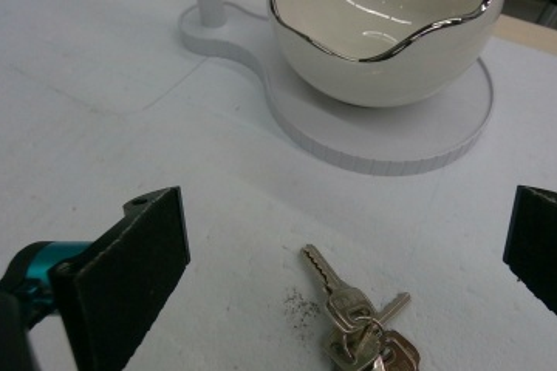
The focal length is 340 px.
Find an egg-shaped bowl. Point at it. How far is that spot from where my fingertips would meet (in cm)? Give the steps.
Where the fingertips would meet: at (335, 204), depth ≈ 11.2 cm
Egg-shaped bowl: at (396, 56), depth ≈ 16.3 cm
Ahead = object depth - fingertip depth = 16.3 - 11.2 = 5.1 cm
Right of the fingertips ≈ 3.4 cm
Down from the fingertips ≈ -6.9 cm
Straight-line distance = √(ahead² + right² + down²) = √(5.1² + 3.4² + (-6.9)²) = 9.2 cm
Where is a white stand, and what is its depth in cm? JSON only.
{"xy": [404, 141], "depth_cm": 21.8}
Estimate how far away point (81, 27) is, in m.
0.292
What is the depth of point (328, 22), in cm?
24.4
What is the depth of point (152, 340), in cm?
16.1
